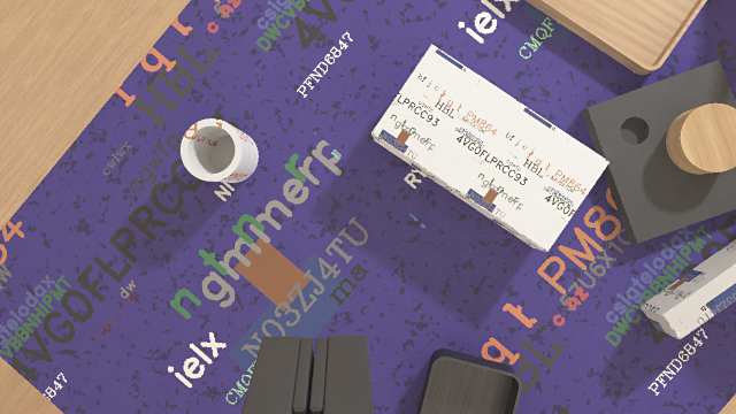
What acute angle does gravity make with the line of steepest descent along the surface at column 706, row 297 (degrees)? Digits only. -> 90
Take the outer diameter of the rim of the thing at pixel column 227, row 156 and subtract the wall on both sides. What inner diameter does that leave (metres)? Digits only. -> 0.033
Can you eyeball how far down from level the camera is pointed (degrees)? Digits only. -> 87
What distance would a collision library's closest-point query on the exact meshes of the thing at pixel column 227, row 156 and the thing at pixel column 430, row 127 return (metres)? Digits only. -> 0.090
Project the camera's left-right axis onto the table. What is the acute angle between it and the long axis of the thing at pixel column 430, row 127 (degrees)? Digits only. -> 34
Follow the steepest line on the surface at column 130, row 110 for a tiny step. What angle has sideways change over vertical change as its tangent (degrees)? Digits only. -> 90
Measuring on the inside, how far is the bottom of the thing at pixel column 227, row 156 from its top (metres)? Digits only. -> 0.047
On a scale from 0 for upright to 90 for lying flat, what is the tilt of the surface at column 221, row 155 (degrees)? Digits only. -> 90
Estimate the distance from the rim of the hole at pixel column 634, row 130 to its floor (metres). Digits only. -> 0.008
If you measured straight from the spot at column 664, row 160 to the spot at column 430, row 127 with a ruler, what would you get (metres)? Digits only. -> 0.175
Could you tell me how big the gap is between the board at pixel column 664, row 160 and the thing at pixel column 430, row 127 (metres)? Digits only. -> 0.009
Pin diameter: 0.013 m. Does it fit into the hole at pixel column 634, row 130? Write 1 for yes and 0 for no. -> 1
